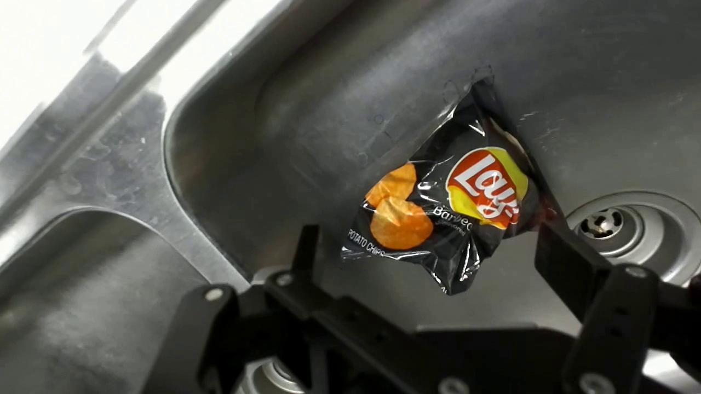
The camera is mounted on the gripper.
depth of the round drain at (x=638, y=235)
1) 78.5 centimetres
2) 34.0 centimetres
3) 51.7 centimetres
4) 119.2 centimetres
2)
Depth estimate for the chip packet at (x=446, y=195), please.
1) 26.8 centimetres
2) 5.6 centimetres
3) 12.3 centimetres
1)
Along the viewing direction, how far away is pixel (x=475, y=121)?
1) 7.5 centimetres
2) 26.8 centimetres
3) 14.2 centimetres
2)
